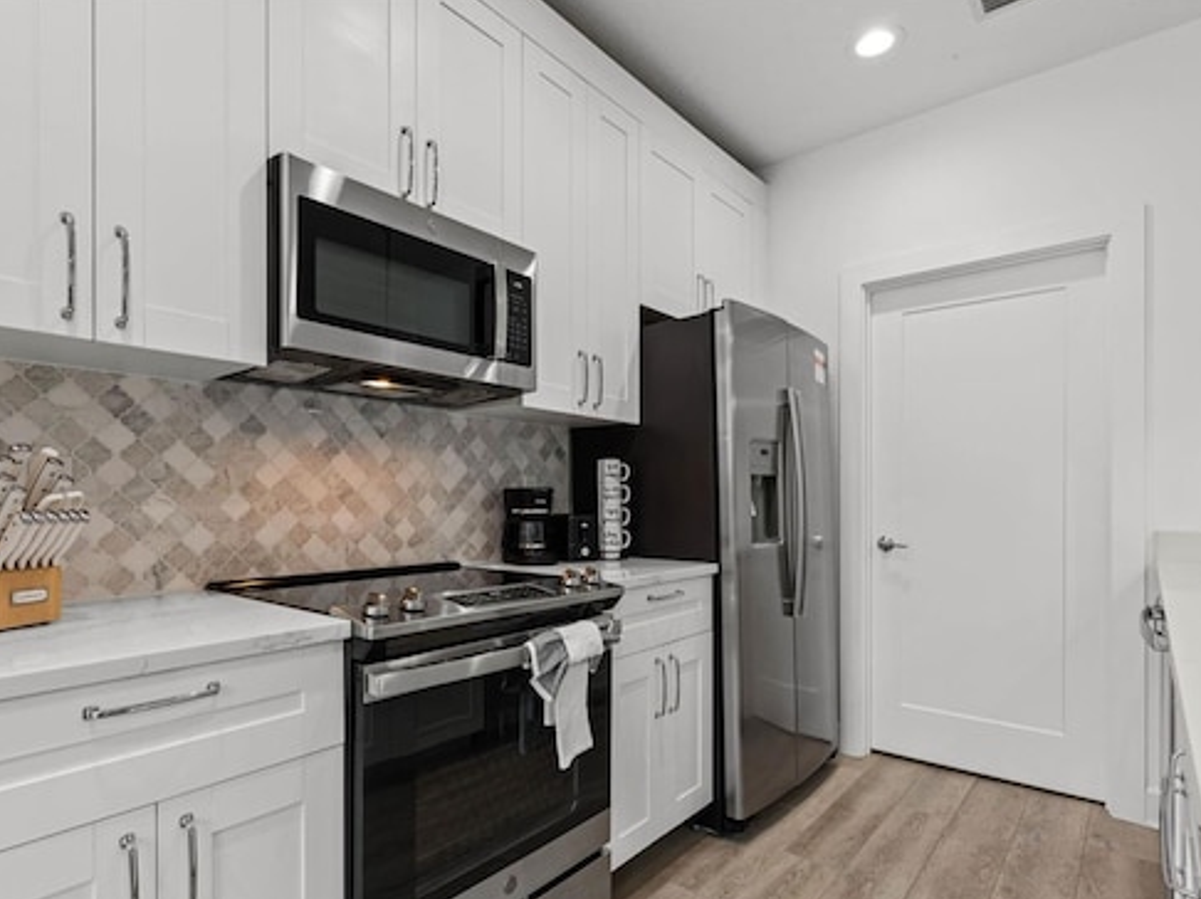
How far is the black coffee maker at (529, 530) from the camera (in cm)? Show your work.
Endpoints: (533, 486), (533, 565)
Physical size ≈ 28.3 cm
Size in the image = 565 - 486 = 79 px
Focal length ≈ 740 px
Depth = focal length · physical size / size in the image = 740 · 28.3 / 79 = 265.1 cm
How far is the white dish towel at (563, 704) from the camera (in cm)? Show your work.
Endpoints: (550, 629), (568, 767)
Physical size ≈ 34.7 cm
Size in the image = √((568 - 550)² + (767 - 629)²) = 139 px
Depth = focal length · physical size / size in the image = 740 · 34.7 / 139 = 184.7 cm
